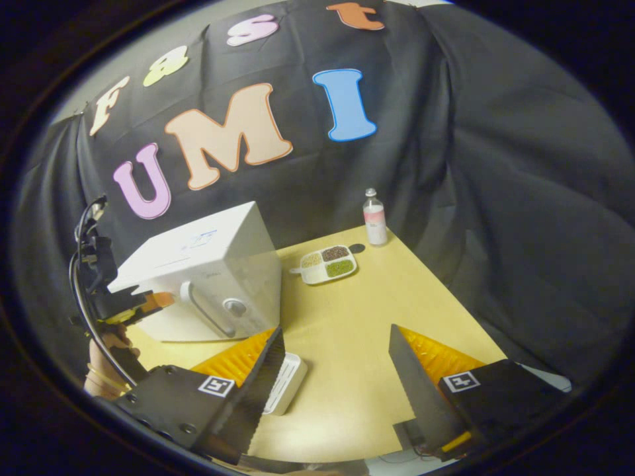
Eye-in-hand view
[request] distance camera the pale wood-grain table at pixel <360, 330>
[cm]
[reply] Around 38.1 centimetres.
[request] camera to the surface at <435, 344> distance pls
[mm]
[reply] 96 millimetres or so.
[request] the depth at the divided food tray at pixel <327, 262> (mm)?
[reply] I'd estimate 620 millimetres.
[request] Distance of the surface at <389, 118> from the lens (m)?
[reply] It's about 0.576 metres away.
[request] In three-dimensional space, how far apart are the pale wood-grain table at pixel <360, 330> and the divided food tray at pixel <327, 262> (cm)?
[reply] About 27.7 centimetres, straight-line.
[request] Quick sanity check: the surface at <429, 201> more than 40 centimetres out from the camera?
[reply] yes
